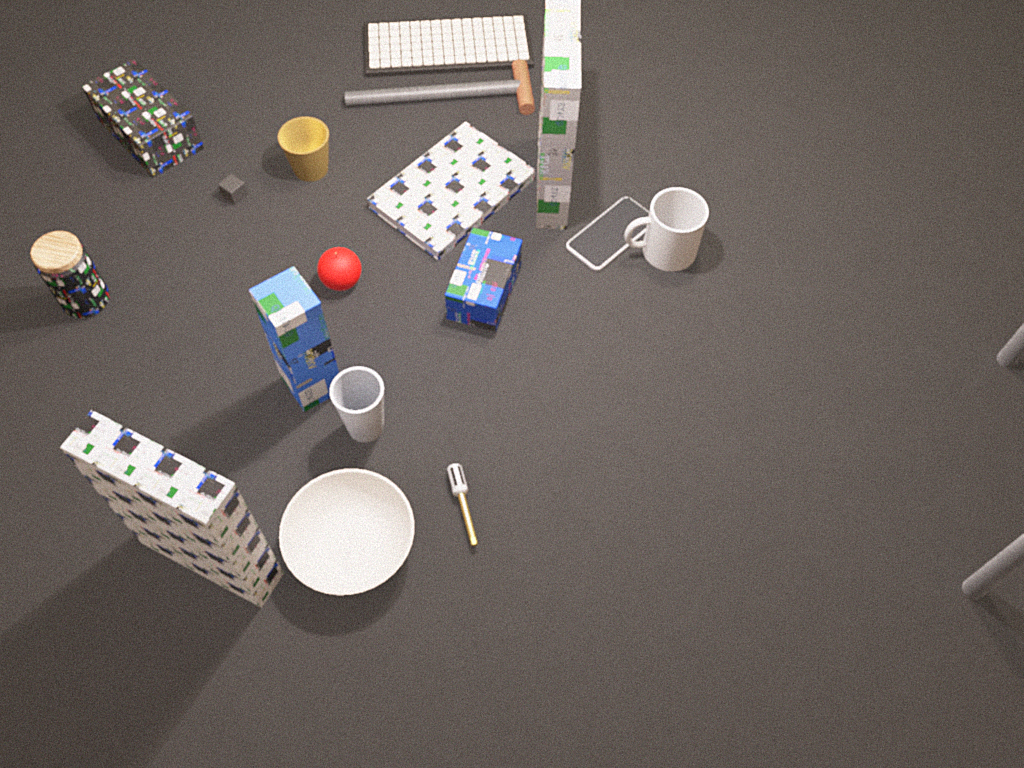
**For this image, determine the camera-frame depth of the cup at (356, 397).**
137 cm

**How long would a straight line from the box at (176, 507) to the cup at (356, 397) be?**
39 cm

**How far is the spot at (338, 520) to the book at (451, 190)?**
58 cm

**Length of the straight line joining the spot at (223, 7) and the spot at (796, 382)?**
125 cm

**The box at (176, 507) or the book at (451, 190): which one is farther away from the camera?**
the book

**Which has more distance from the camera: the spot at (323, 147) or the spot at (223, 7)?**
the spot at (223, 7)

